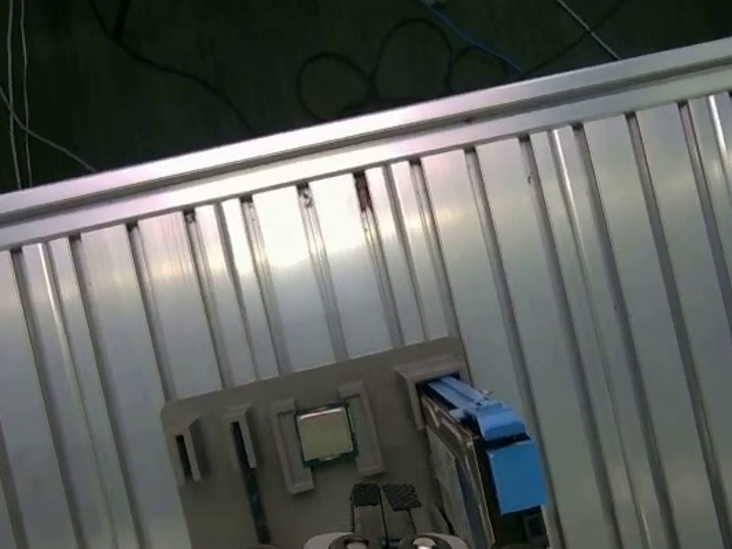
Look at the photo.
Query: Pixel [386, 275]: less than 22 in from camera?
Result: yes
Query: Pixel [679, 66]: less than 10 in from camera?
Result: no
Query: Pixel [374, 287]: less than 10 in from camera?
Result: no
